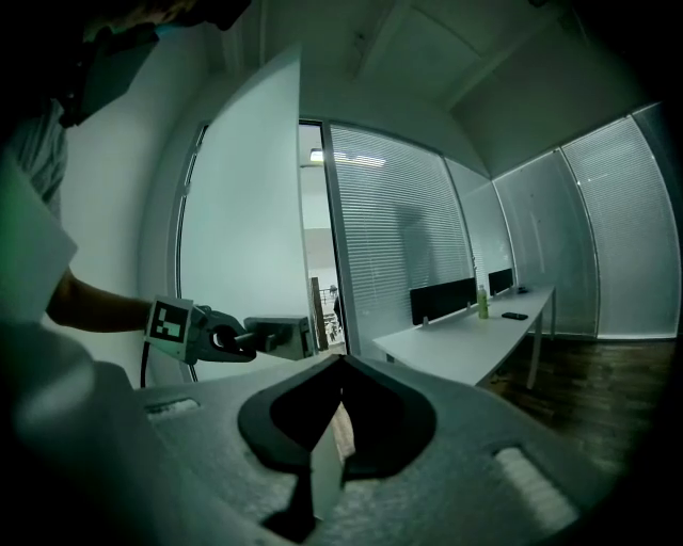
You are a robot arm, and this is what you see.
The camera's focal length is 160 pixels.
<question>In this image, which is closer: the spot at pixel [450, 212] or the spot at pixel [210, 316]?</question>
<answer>The spot at pixel [210, 316]</answer>
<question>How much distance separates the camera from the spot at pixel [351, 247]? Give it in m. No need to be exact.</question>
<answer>0.92 m</answer>
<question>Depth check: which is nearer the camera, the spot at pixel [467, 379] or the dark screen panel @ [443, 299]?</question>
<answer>The spot at pixel [467, 379]</answer>
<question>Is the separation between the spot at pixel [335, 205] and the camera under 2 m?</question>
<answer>Yep</answer>
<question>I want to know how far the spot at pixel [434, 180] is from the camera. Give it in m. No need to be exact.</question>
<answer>1.20 m</answer>
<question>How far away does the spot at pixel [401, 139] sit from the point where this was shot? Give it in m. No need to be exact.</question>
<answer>1.13 m</answer>
